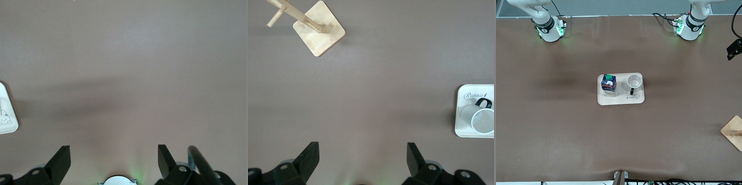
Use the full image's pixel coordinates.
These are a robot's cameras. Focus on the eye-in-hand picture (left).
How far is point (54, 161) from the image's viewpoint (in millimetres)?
118

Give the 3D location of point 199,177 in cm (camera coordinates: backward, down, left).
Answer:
(-10.0, 5.7, -5.1)

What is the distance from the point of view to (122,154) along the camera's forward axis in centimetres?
67.8

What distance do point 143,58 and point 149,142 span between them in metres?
0.369

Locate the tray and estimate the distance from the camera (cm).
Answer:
(5,116), 61.1 cm

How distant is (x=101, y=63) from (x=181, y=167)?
0.516m

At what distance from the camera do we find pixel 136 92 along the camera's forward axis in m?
0.609

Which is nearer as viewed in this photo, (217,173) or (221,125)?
(217,173)

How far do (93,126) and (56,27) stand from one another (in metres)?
0.412

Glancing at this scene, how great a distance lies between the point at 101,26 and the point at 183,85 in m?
0.396

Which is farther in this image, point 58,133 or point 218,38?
point 58,133

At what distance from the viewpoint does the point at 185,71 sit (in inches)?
23.37

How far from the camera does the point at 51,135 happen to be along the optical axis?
64.5cm

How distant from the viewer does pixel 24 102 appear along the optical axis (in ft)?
1.983

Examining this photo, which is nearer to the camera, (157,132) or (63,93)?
(63,93)

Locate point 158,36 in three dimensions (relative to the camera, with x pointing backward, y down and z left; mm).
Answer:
(-558, -213, -131)

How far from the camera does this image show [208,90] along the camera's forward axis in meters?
0.616

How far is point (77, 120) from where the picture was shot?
2.073 ft
